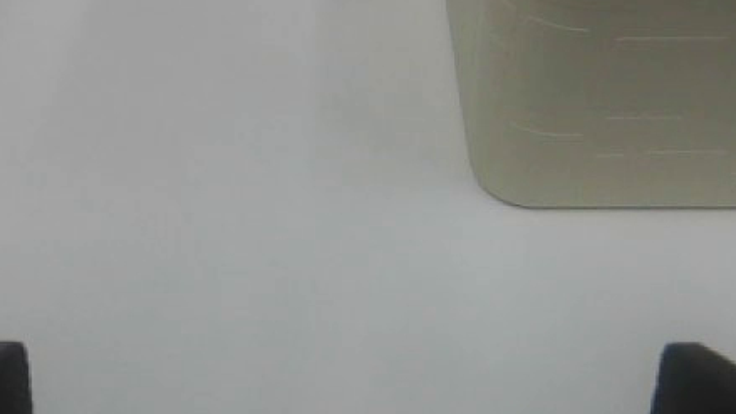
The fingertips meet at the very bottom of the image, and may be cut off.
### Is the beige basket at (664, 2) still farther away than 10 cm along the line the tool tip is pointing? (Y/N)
Y

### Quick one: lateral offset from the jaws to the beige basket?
right: 13.4 cm

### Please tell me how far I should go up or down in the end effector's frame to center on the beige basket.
up: 1.9 cm

